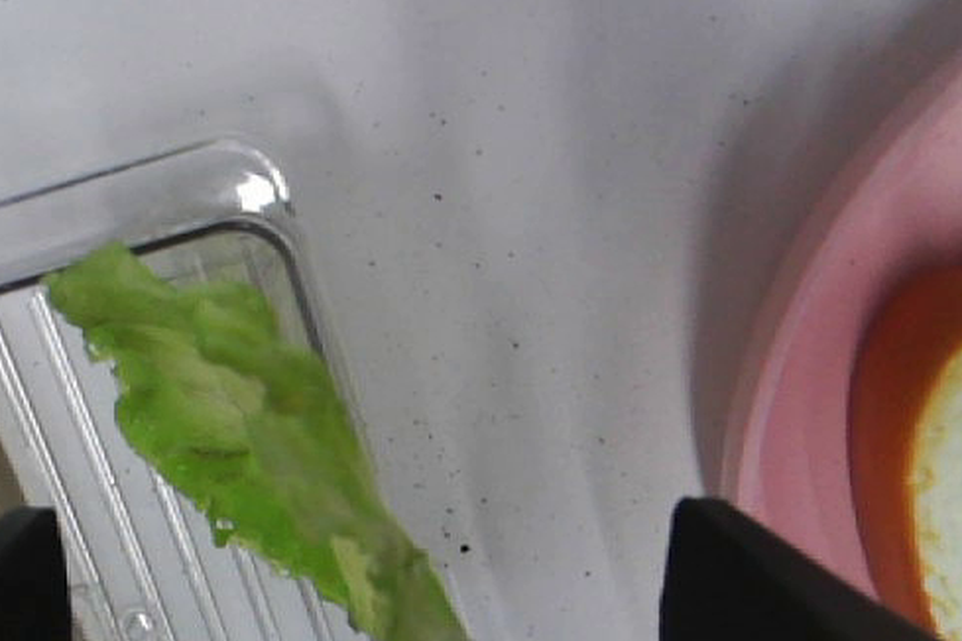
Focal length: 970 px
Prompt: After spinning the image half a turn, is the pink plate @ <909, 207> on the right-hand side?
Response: no

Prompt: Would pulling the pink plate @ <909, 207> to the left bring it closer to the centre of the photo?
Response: yes

